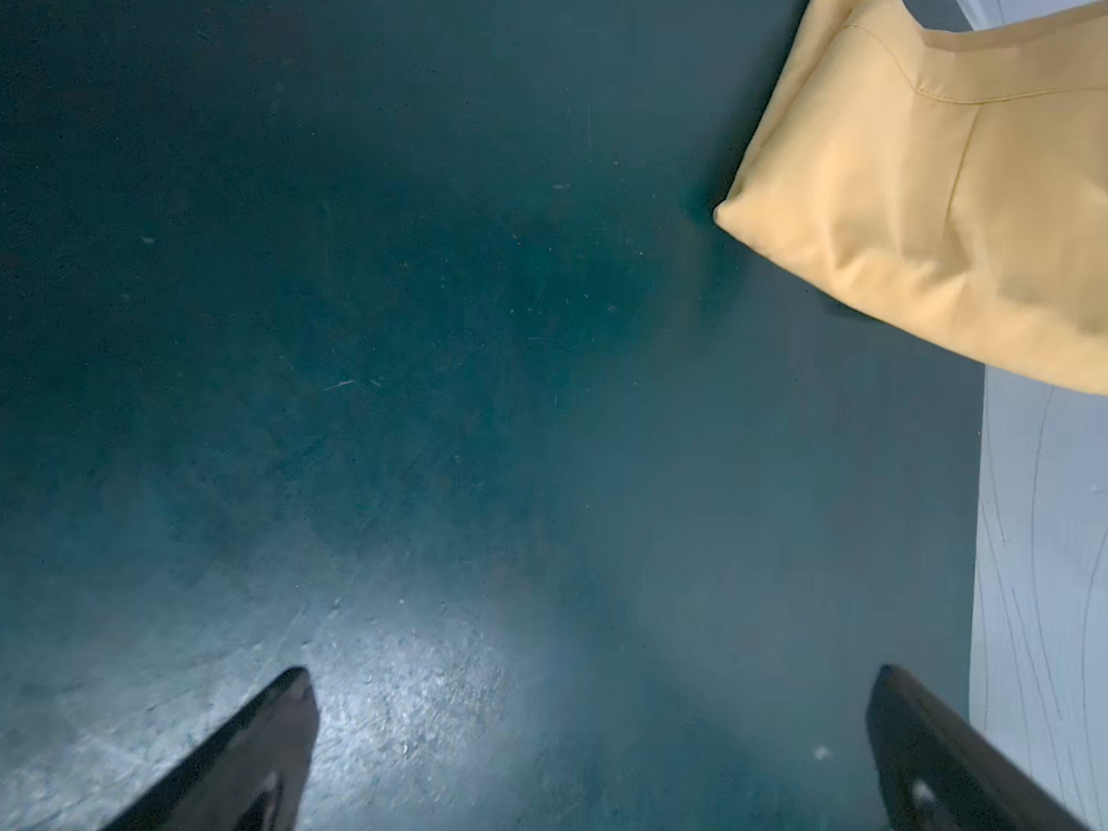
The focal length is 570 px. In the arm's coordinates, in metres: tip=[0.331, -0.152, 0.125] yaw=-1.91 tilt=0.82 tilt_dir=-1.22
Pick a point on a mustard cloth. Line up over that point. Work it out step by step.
Mustard cloth: pixel (943, 158)
Spot straight below the gripper: (349, 558)
Offset right in the image ≈ 0.299 m
Offset up in the image ≈ 0.175 m
Image right, in the arm's axes = (cos(yaw), sin(yaw)) = (cos(-1.91), sin(-1.91)) = (-0.333, -0.943)
Image up, in the arm's axes = (-sin(yaw), cos(yaw)) = (0.943, -0.333)
Move = offset right * image right + offset up * image up = 0.299 * (-0.333, -0.943) + 0.175 * (0.943, -0.333) = (0.065, -0.340) m
Target = tip + move = (0.331, -0.152) + (0.065, -0.340) = (0.396, -0.492) m
Length of the move = sqrt(0.065^2 + (-0.340)^2) = 0.346 m
Lined up before moving (within 0.02 m)? 0.346 >= 0.02, so no
